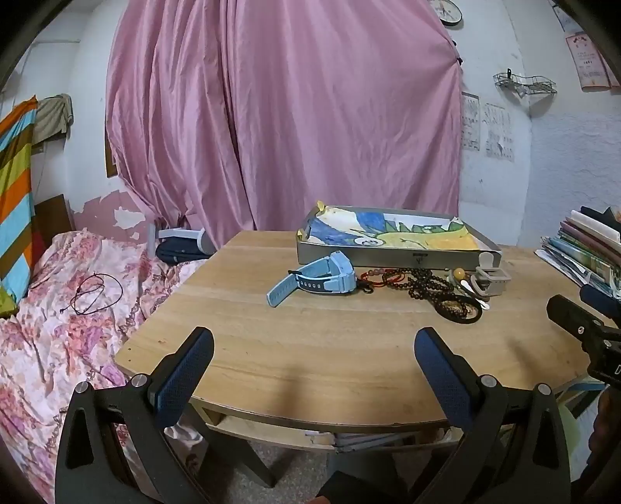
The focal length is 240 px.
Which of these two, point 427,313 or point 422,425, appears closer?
point 422,425

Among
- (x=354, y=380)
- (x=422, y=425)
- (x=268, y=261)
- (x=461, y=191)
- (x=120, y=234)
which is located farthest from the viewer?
(x=120, y=234)

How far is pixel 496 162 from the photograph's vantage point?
815mm

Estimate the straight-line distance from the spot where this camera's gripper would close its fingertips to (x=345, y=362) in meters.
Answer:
0.087

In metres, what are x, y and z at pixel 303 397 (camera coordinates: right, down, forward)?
(-0.007, 0.104, 0.161)

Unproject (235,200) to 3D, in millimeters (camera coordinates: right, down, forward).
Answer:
(-300, -240, 875)

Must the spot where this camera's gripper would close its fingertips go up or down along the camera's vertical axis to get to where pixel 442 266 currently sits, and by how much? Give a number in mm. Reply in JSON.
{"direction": "up", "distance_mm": 27}

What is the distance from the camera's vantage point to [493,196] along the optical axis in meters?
0.888

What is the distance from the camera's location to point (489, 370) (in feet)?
0.526

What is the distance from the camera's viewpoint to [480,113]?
73.4 cm

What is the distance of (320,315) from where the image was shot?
0.254 metres

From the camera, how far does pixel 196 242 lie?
37.10 inches

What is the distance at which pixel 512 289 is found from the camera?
0.895ft

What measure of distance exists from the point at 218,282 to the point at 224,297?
0.135ft

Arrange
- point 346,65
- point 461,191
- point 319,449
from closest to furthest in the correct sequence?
point 319,449, point 346,65, point 461,191

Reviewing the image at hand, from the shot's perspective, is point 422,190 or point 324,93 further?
point 422,190

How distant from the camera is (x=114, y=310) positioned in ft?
2.070

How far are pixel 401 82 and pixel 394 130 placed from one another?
217 mm

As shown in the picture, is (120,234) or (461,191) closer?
(461,191)

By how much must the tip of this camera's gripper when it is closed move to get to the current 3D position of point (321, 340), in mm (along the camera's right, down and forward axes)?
(10, 40, 89)

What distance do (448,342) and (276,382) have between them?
169mm

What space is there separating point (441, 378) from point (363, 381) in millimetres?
112

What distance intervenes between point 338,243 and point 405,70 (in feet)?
2.719

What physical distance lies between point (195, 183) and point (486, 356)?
0.927 m

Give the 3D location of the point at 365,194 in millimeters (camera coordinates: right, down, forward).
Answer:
(219, -279, 943)

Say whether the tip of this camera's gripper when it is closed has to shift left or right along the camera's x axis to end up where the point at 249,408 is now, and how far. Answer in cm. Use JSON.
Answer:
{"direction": "left", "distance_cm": 4.7}

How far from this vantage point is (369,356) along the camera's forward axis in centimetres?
19.8
